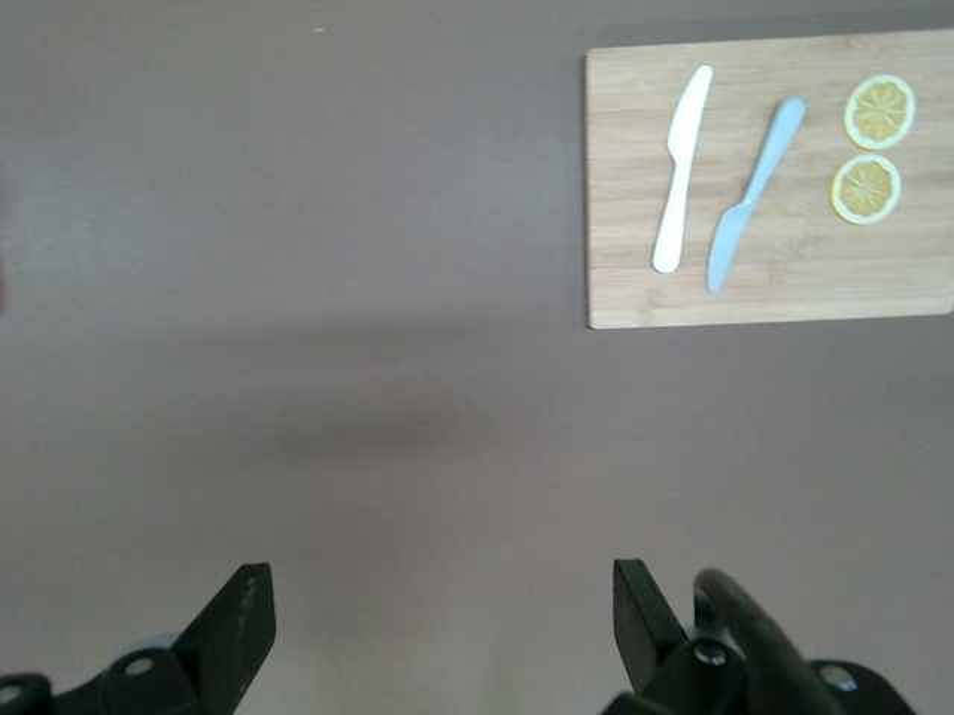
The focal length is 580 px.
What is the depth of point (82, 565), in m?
0.59
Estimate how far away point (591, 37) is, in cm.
49.0
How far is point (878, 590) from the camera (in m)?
0.58
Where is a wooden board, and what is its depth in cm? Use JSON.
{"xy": [768, 291], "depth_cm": 51.6}
